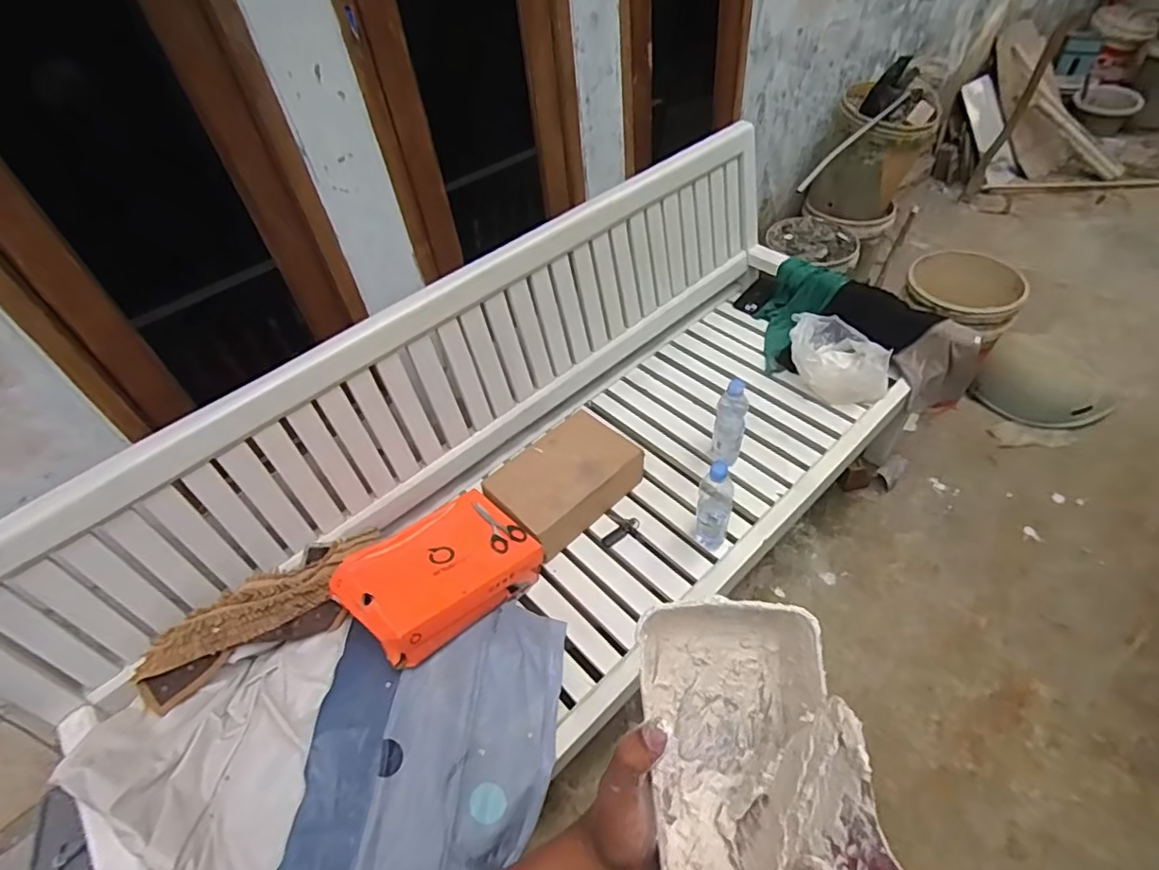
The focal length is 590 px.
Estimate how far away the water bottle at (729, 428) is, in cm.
130.5
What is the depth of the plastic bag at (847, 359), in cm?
148.1
